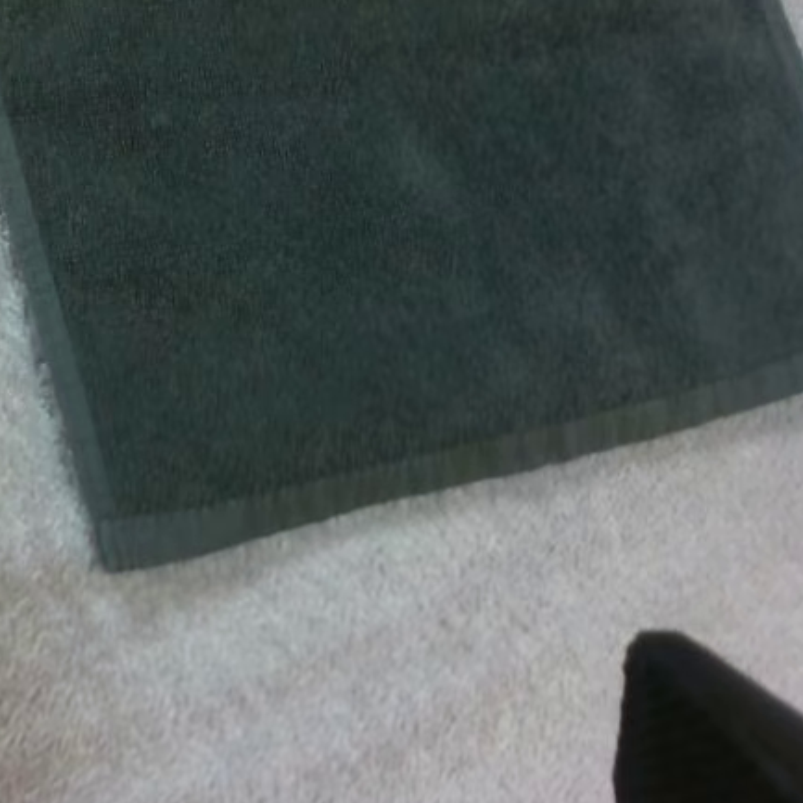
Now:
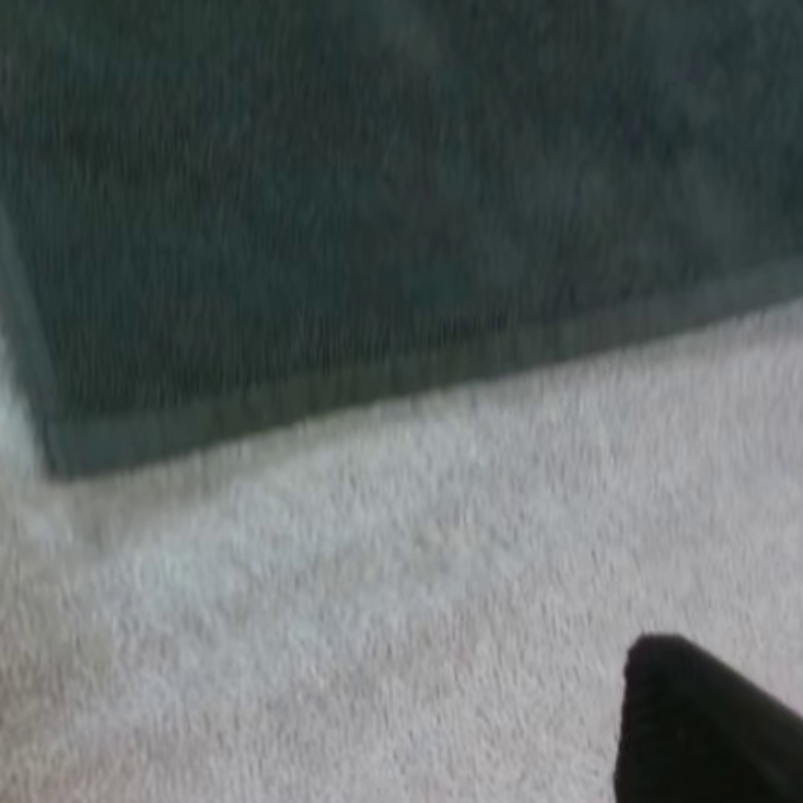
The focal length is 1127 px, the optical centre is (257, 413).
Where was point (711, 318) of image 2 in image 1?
[712, 418]
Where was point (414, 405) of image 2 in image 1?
[438, 500]
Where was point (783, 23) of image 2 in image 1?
[771, 151]
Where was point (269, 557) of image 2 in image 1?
[305, 638]
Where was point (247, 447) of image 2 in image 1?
[284, 540]
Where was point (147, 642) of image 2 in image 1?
[196, 715]
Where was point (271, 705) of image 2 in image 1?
[308, 774]
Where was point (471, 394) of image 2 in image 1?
[490, 490]
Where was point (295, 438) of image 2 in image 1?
[327, 531]
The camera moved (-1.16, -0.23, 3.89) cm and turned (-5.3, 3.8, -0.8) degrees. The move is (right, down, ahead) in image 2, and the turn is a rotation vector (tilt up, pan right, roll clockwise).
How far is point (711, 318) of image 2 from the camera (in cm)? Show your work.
Same point in image 1: (712, 418)
Lens distortion: small
Without the rotation = (712, 418) rotated by (5.3, -3.8, 0.8) degrees = (629, 320)
Parallax in x = 629 - 711 = -82 px
Pixels from centre = 629 - 257 = 372 px
Depth = (focal length · move right - pixels from centre · move ahead) / parallax = (1127 · (-1.16) - 372 · 3.89) / (-82) = (-1307.32 - 1447.08) / (-82) = -2754.4 / (-82) = 33.6 cm
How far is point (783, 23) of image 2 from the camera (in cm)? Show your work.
Same point in image 1: (771, 151)
Lens distortion: small
Without the rotation = (771, 151) rotated by (5.3, -3.8, 0.8) degrees = (699, 54)
Parallax in x = 699 - 783 = -84 px
Pixels from centre = 699 - 257 = 442 px
Depth = (focal length · move right - pixels from centre · move ahead) / parallax = (1127 · (-1.16) - 442 · 3.89) / (-84) = (-1307.32 - 1719.38) / (-84) = -3026.7 / (-84) = 36.0 cm
